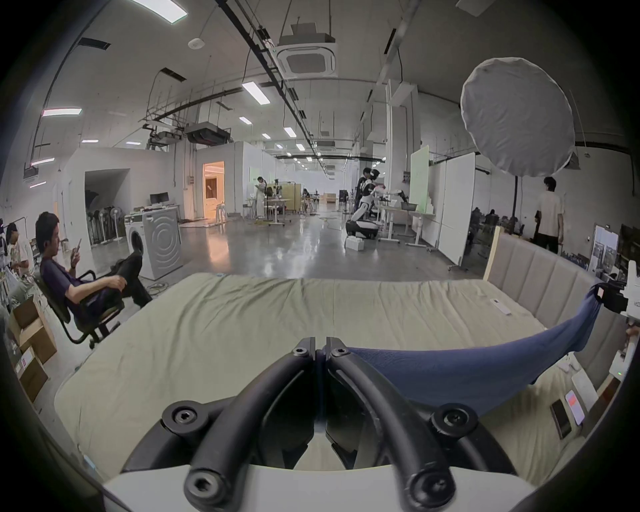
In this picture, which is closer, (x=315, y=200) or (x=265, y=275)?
(x=265, y=275)

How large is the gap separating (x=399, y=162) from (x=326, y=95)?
3534 mm

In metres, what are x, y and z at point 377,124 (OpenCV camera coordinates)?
(2.098, -4.837, 5.666)

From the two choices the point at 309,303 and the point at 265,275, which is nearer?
the point at 309,303

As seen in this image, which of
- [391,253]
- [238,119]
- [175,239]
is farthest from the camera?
[238,119]

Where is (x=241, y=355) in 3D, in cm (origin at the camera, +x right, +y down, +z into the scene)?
(-23.8, 29.7, 49.3)

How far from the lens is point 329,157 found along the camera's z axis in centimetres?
662.4

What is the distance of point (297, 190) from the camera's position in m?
6.731

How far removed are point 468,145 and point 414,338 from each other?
8.633m

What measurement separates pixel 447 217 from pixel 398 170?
305.3cm

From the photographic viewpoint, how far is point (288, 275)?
2239mm

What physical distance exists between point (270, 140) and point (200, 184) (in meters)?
3.355

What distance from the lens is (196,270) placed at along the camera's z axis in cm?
218.8

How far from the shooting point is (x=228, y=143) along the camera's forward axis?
570.9 cm

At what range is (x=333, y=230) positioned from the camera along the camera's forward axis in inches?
186.31

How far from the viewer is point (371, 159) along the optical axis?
638.3cm

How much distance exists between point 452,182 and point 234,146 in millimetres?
6827

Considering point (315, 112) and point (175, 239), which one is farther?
point (315, 112)

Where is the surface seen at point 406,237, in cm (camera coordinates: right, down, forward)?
(208.4, -45.9, 425.6)

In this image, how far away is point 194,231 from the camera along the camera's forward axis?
15.175 ft

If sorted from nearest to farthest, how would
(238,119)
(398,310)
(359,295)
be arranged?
(398,310) → (359,295) → (238,119)

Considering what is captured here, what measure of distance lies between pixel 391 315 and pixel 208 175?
7.886 m

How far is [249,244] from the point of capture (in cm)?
355.5
